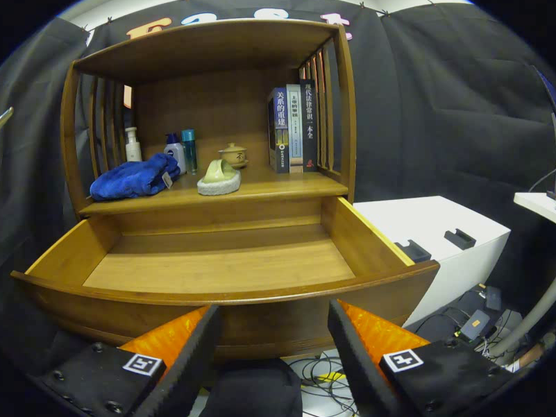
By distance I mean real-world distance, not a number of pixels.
how far is it point (428, 123) to point (189, 104)
Roughly is fine.
Answer:
Around 1.16 meters
For point (300, 57) and point (428, 123), whose distance to the camera is larger?
Answer:
Point (428, 123)
what is distance between point (306, 279) and point (375, 269)
Roughly is fine.
Answer:
Around 0.12 meters
Taking 0.2 meters as the threshold, is point (450, 323) beyond it from the camera? Answer yes or no.
Answer:
Yes
Let me know the depth of point (375, 269). Roughly is fine.
Answer:
Around 0.27 meters
need distance point (300, 57) to point (450, 323)
Roughly is fine.
Answer:
Around 0.97 meters
distance from camera to point (189, 104)? Roughly is fine.
Answer:
Around 0.63 meters
Estimate the camera's range to point (334, 375). Roughly is fine.
Answer:
Around 0.58 meters
